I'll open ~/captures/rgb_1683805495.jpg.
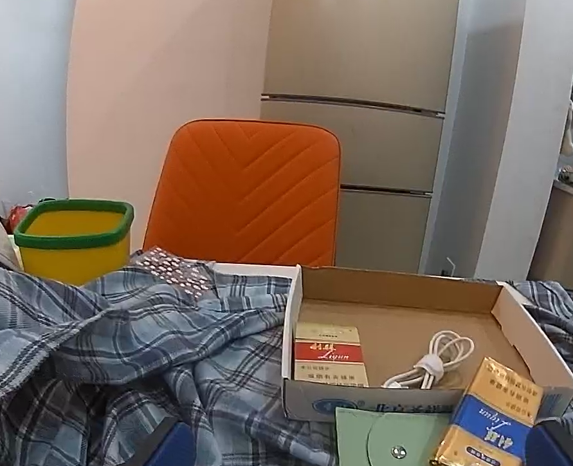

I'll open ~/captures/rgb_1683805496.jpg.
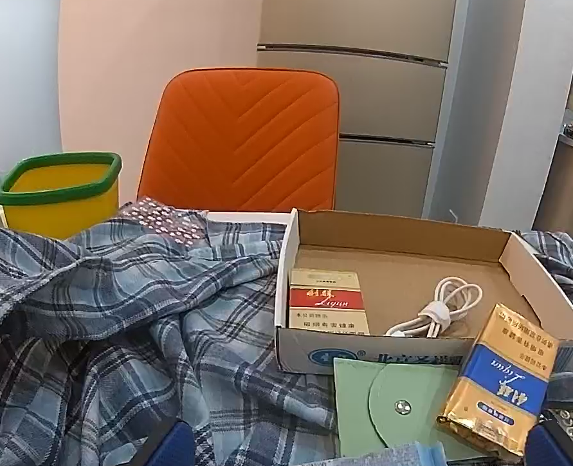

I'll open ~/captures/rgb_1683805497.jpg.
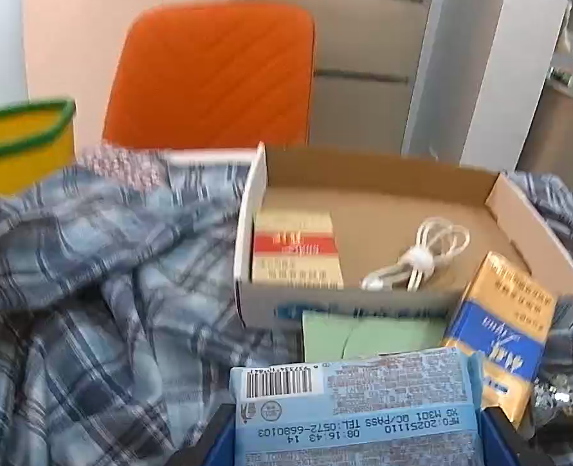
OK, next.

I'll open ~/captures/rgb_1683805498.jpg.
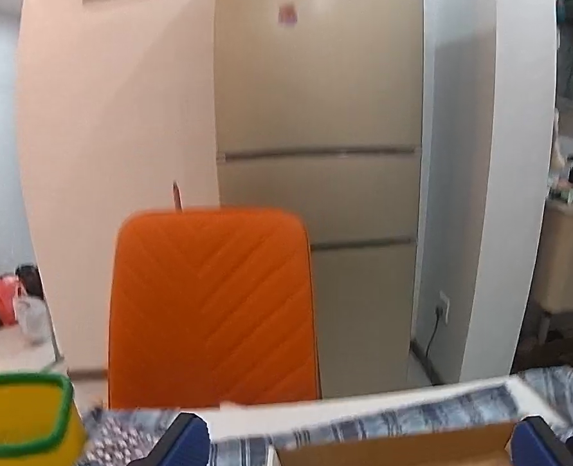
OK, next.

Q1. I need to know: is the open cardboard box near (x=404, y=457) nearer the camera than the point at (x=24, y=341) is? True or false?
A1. true

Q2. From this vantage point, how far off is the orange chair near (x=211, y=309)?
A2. 60.8 cm

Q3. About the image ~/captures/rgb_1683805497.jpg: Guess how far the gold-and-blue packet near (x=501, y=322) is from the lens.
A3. 17.8 cm

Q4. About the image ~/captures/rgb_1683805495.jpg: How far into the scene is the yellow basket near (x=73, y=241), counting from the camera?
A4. 36.4 cm

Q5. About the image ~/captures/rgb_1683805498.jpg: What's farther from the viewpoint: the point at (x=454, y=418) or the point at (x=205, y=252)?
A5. the point at (x=205, y=252)

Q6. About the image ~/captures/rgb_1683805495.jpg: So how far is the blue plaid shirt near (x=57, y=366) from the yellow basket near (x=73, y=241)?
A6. 20.4 cm

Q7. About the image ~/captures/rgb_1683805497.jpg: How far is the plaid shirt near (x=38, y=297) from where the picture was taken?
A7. 18.4 cm

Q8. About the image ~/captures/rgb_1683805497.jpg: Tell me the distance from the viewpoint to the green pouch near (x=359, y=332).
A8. 20.0 cm

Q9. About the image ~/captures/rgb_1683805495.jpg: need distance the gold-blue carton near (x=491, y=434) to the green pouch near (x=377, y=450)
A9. 7.3 cm

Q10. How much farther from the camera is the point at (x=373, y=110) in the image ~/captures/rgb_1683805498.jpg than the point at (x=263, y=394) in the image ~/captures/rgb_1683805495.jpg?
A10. 64.0 cm

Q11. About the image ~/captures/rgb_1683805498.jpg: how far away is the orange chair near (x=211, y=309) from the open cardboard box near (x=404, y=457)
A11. 38.7 cm

